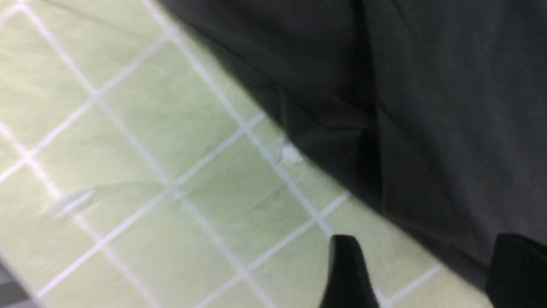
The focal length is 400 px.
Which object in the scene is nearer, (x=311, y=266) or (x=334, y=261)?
(x=334, y=261)

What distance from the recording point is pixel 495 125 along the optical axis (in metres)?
0.16

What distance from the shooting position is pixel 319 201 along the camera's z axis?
0.539 ft

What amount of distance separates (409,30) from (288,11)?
47 mm

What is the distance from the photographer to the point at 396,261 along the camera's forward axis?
0.16 meters

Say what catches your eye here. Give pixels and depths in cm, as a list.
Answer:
- tablecloth (124,149): 16.7 cm
- shirt (432,84): 15.7 cm

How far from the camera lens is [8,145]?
17.0 cm

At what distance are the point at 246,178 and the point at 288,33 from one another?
61mm

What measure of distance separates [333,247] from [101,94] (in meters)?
0.12

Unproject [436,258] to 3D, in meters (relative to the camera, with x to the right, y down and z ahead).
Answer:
(0.067, 0.043, 0.162)

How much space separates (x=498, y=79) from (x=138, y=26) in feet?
0.47

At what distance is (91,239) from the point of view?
17.1cm

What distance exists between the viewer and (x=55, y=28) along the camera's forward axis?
164mm

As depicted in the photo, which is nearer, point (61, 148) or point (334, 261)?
point (334, 261)

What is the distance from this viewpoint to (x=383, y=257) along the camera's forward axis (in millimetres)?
164

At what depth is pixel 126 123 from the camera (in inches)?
6.55

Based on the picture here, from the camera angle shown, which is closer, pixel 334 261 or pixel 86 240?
pixel 334 261

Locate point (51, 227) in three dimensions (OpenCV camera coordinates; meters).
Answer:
(-0.095, 0.031, 0.171)
